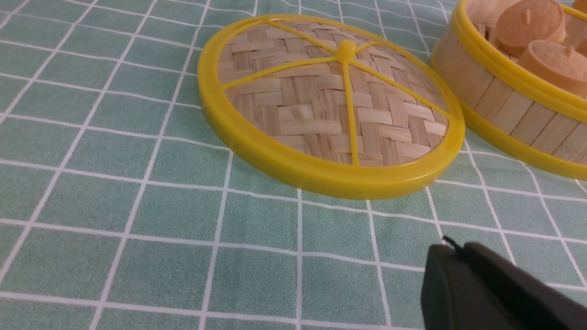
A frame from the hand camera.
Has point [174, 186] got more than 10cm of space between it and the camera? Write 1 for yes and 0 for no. 1
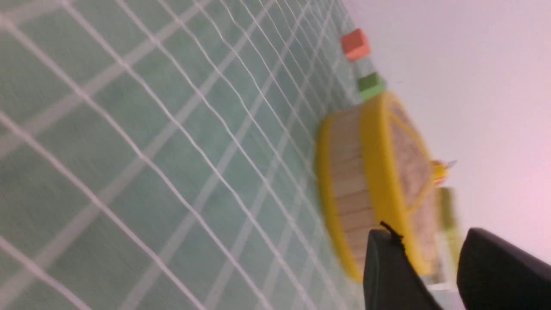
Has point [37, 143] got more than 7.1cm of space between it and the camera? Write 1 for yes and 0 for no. 1
